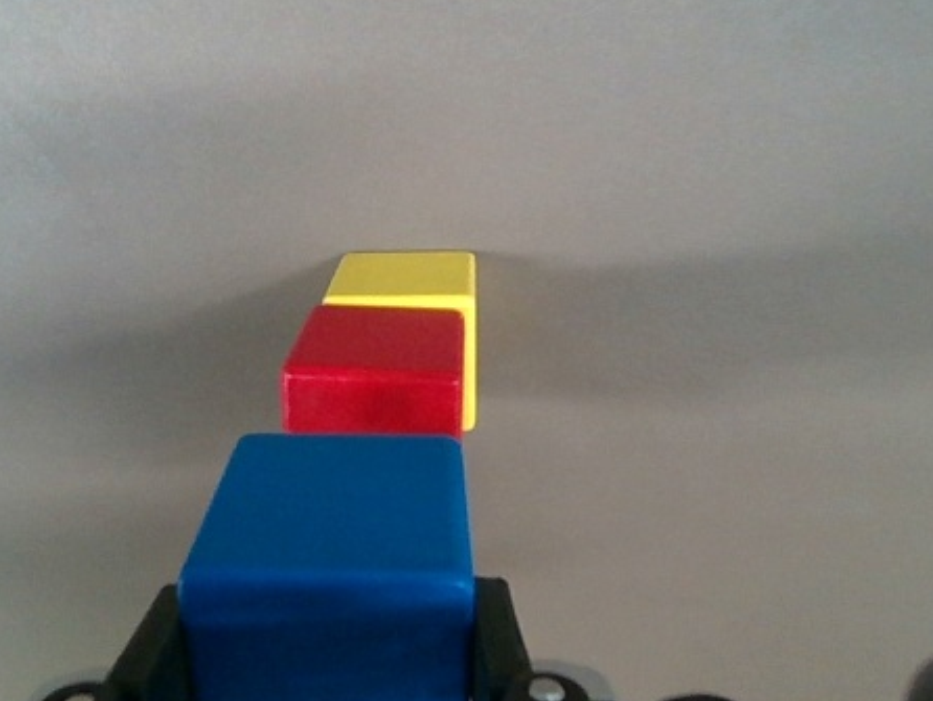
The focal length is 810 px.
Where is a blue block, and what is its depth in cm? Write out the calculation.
Position in the image: (327, 580)
Opposite edges: (183, 614), (471, 614)
Size in pixels = 471 - 183 = 288 px
Actual size ≈ 4.7 cm
Distance = focal length × actual size / size in pixels = 810 × 4.7 / 288 = 13.2 cm
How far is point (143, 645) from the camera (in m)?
0.132
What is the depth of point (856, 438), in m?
0.312
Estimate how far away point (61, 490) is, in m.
0.360
